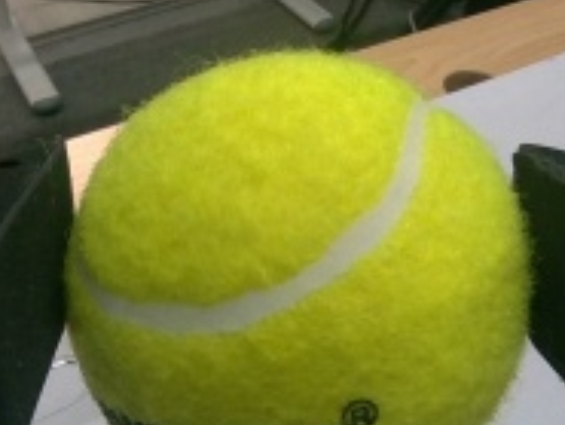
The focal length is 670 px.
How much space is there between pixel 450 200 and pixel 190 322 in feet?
0.099

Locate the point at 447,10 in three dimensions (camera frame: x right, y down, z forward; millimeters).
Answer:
(400, -491, 1671)

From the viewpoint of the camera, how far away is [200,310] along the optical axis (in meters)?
0.066

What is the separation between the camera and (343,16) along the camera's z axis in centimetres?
193.8

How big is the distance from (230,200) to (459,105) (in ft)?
1.403

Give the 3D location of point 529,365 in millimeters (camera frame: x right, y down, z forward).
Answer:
(117, 73, 318)

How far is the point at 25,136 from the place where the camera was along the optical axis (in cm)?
150.5

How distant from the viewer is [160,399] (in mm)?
70

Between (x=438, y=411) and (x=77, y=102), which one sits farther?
(x=77, y=102)

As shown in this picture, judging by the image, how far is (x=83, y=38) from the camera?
1.799 m

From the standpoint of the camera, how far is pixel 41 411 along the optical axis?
0.906 feet

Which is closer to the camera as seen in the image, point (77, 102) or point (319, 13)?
point (77, 102)

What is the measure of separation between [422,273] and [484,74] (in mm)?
512

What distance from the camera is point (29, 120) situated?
5.062 ft

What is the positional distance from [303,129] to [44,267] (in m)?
0.043

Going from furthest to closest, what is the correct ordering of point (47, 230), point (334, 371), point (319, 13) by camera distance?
point (319, 13) > point (47, 230) > point (334, 371)

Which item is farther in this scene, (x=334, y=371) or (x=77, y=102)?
(x=77, y=102)

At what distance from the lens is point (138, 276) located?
70mm

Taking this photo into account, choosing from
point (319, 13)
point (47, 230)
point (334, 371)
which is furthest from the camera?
point (319, 13)

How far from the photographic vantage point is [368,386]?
0.066 m

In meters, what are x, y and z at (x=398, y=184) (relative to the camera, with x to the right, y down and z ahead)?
(0.012, -0.003, 0.069)

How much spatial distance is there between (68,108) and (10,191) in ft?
5.181
